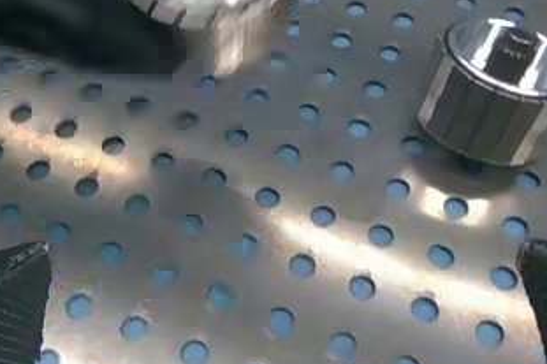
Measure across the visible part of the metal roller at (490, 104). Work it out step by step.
Actual size ≈ 3.6 cm
Edge pixels: (468, 157), (523, 28)
Size in pixels = √((523 − 468)² + (157 − 28)²) = 140 px
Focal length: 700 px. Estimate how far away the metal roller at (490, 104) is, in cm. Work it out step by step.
Depth = focal length × actual size ÷ size in pixels = 700 × 3.6 ÷ 140 = 18.0 cm
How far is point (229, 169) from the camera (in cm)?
19.1
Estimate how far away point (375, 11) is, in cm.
22.3
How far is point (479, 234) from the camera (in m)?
0.18
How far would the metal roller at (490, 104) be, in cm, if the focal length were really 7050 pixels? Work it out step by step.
Depth = focal length × actual size ÷ size in pixels = 7050 × 3.6 ÷ 140 = 181.3 cm
